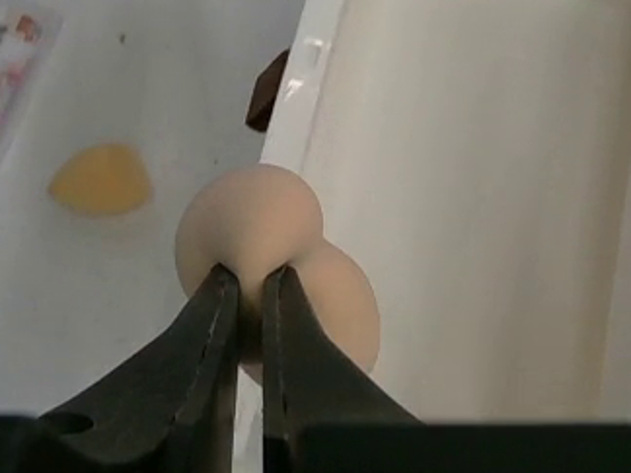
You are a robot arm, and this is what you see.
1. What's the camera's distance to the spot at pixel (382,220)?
Maybe 32.0 cm.
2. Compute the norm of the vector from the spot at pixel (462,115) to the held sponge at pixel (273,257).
That's roughly 21.9 cm.
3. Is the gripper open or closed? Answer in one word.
Closed
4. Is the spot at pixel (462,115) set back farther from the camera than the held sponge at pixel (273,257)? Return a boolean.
True
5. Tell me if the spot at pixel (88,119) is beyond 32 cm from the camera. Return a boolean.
True
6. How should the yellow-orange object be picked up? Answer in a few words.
Gently, by its sides.
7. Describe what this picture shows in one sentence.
A dark gripper holds a smooth, peach-coloured object with rounded lobes over the edge of a white tray, with a yellow-orange piece and a dark brown object on the pale surface to the left.
